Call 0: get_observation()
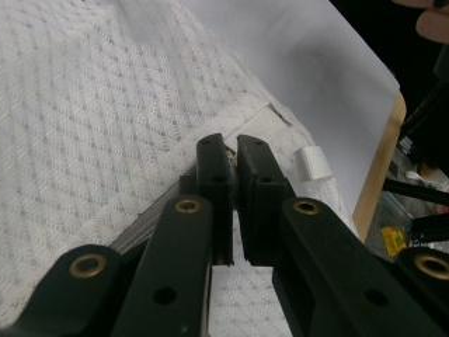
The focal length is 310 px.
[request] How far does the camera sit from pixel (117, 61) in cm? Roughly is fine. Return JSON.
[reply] {"answer_cm": 14}
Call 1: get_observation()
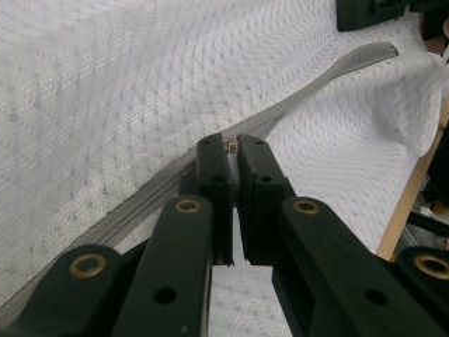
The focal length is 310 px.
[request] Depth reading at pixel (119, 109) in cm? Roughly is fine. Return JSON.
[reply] {"answer_cm": 12}
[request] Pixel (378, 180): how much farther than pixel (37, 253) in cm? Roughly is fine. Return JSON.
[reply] {"answer_cm": 11}
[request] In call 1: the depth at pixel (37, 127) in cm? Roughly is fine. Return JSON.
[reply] {"answer_cm": 10}
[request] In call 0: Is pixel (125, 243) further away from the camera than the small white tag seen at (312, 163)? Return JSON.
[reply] {"answer": false}
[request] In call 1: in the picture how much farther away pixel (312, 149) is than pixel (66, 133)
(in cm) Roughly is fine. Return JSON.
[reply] {"answer_cm": 7}
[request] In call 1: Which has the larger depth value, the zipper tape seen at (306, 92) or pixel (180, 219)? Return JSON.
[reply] {"answer": "zipper tape seen at (306, 92)"}
